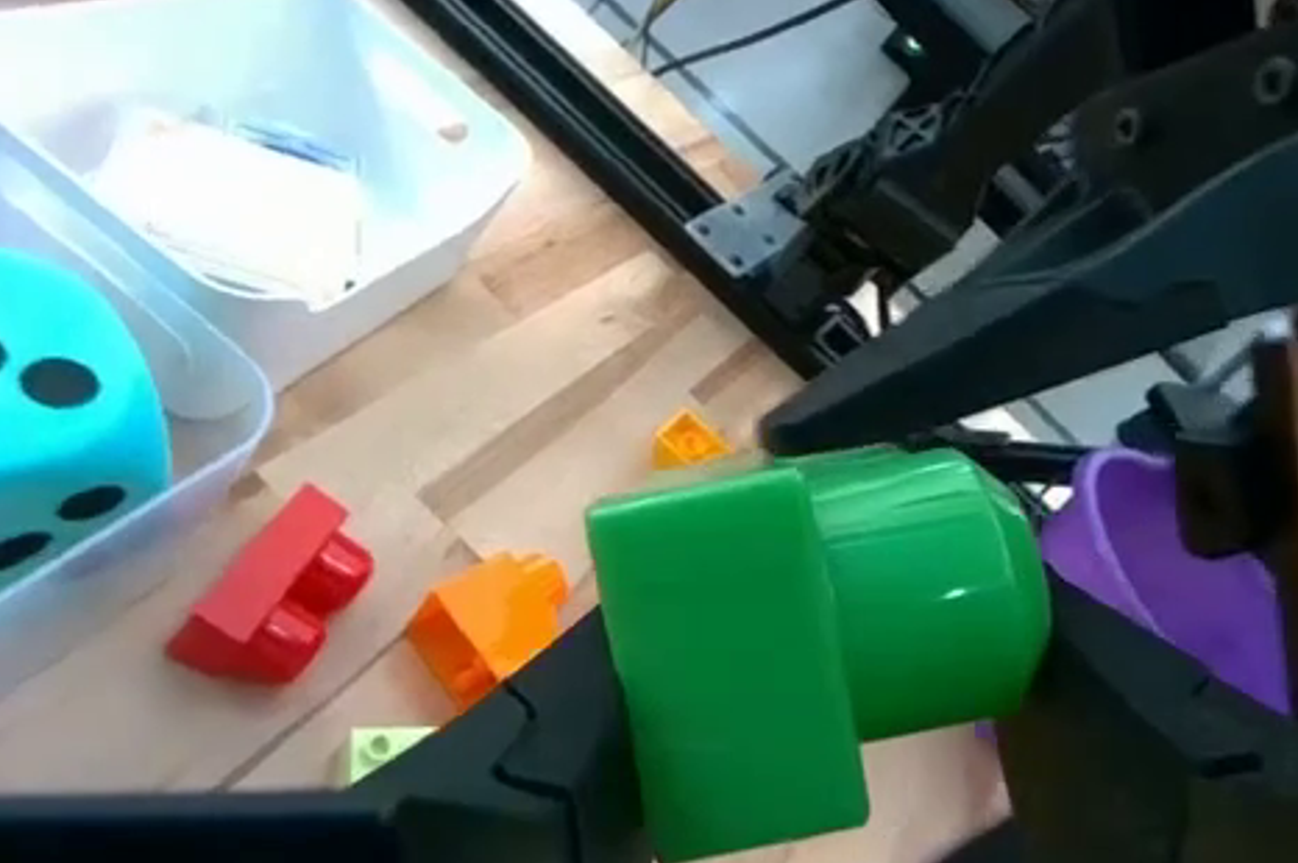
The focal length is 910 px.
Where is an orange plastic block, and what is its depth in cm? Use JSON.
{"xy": [486, 619], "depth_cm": 33.0}
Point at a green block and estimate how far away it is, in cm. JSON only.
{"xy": [825, 580], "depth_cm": 7.6}
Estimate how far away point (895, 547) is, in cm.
8.0
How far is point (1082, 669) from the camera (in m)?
0.078
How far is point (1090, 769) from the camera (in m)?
0.076
